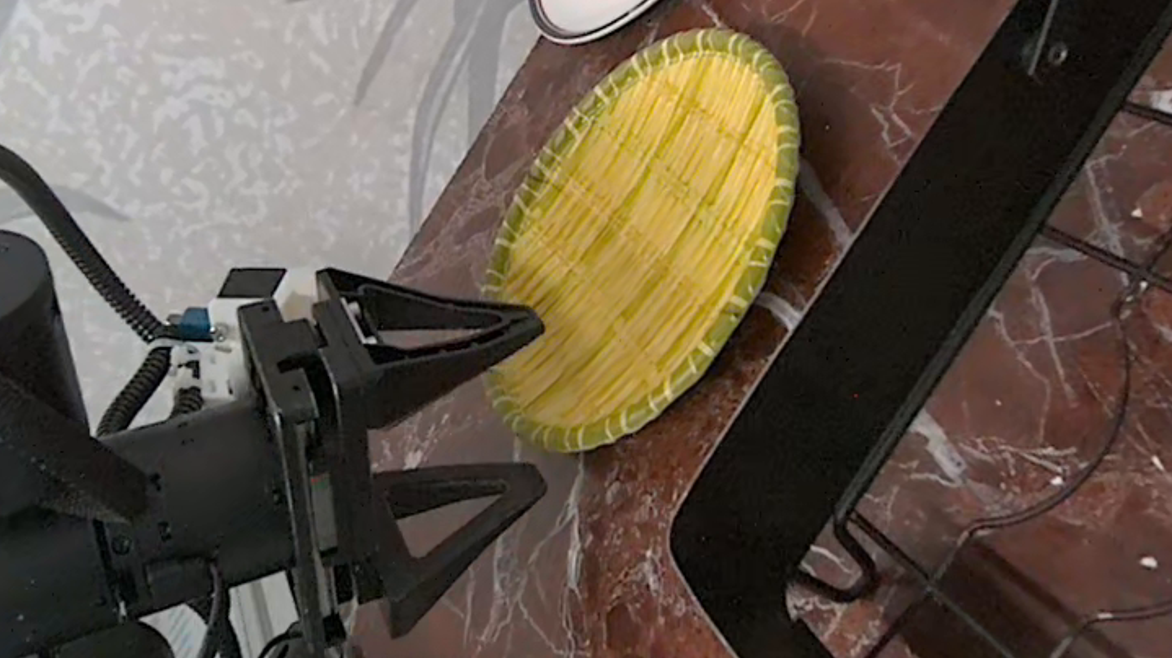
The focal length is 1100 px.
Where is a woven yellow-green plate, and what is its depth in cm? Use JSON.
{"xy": [644, 220], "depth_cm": 47.1}
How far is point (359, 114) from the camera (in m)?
0.71
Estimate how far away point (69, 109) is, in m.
0.64
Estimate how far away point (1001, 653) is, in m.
0.26
